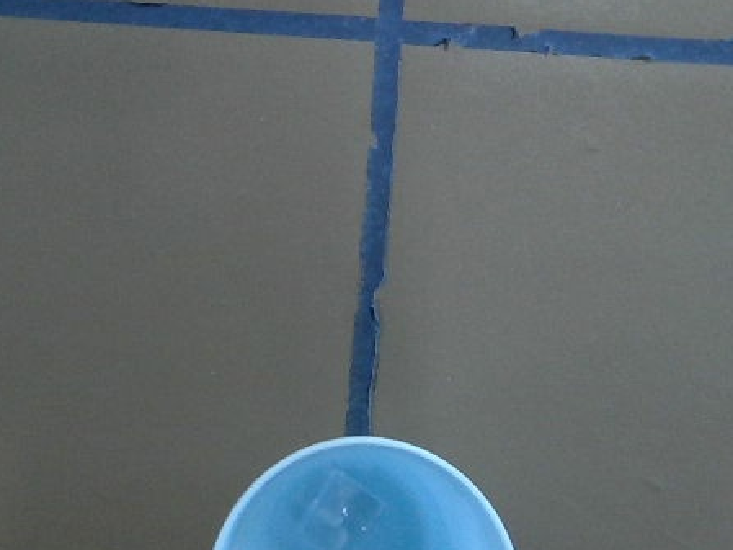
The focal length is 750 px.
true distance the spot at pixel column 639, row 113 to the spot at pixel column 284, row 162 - 134 mm.
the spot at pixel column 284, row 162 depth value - 283 mm.
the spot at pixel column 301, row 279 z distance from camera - 276 mm.
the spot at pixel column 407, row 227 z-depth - 280 mm.
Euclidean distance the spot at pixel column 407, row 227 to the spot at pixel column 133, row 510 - 141 mm.
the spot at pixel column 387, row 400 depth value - 269 mm.
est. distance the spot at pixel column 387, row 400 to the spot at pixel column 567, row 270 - 81 mm.
